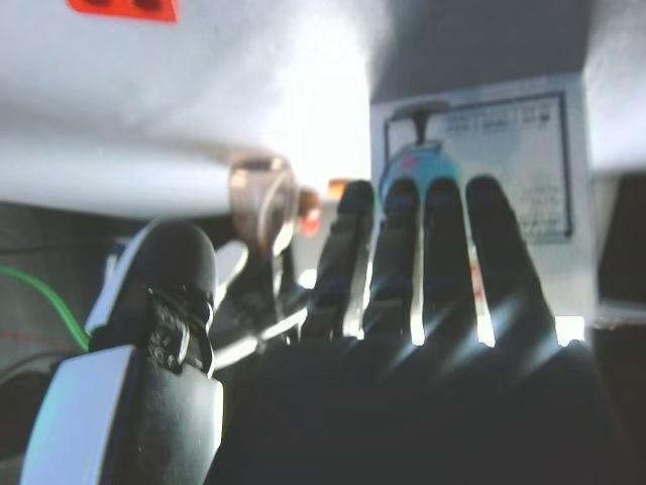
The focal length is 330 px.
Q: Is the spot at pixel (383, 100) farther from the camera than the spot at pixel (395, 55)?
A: Yes
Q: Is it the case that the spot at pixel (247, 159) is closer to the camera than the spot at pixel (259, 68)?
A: No
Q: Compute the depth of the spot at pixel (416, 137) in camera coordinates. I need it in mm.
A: 251
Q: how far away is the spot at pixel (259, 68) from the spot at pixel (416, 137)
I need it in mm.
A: 122
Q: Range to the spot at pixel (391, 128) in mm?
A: 258
